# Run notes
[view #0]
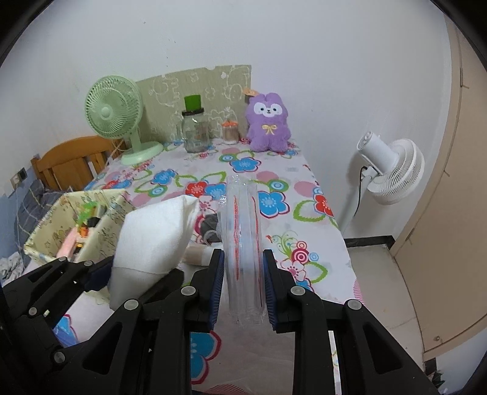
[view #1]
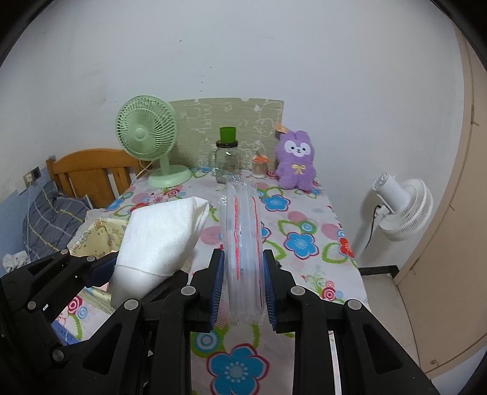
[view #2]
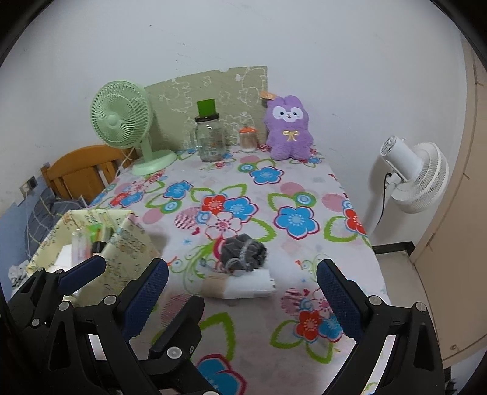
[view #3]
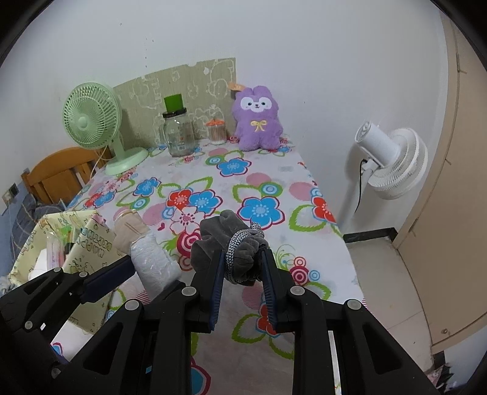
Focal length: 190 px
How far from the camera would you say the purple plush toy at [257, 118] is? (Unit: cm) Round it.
48 centimeters

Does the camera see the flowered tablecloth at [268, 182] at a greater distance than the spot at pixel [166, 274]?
yes

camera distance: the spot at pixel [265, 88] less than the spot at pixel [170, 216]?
no

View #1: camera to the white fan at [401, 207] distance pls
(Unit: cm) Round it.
53 centimeters

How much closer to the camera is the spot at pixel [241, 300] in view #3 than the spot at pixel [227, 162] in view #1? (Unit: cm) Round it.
39 centimeters

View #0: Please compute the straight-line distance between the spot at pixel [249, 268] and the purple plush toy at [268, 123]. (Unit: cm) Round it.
52 centimeters

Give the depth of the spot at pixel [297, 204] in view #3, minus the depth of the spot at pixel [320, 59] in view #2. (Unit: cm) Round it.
-10 centimeters

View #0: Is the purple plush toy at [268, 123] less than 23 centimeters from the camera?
no

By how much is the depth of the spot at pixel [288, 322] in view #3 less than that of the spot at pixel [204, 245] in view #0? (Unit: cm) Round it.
21 centimeters

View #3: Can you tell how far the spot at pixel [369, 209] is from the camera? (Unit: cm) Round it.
90 centimeters

